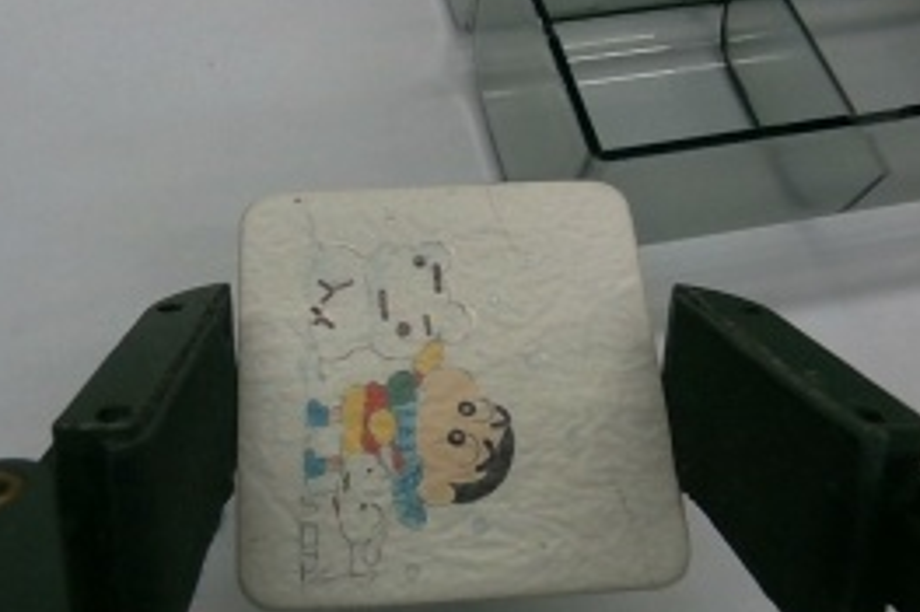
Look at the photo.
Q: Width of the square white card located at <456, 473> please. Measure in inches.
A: Just about 1.9 in.
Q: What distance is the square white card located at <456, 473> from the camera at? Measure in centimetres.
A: Its depth is about 8.6 cm.
